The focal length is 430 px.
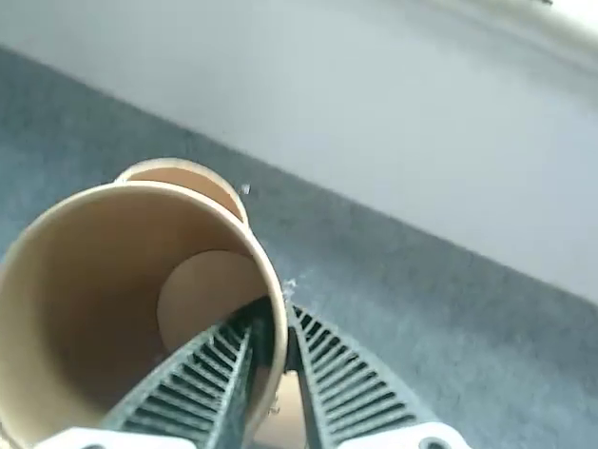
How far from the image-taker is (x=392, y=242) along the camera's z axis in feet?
1.570

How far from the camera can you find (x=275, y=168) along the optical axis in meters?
0.500

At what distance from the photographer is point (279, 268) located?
0.430 m

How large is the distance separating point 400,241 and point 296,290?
0.460 ft

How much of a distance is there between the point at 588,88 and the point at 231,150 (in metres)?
0.348

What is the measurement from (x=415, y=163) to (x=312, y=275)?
155 millimetres

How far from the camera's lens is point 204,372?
0.312 feet

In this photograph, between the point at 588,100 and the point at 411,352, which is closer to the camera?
the point at 588,100

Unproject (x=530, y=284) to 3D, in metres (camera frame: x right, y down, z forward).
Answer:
(0.265, 0.069, 0.486)

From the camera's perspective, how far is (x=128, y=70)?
471mm

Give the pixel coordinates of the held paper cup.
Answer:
(128,301)

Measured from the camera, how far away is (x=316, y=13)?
355 millimetres

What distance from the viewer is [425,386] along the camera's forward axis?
393mm

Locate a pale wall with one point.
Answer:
(394, 102)

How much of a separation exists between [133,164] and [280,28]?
0.211 m

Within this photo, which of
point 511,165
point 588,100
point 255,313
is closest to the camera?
point 255,313

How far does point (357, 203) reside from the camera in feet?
1.637

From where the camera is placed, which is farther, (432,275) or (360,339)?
(432,275)

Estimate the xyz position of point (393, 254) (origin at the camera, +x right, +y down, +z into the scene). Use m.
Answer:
(0.104, 0.033, 0.470)
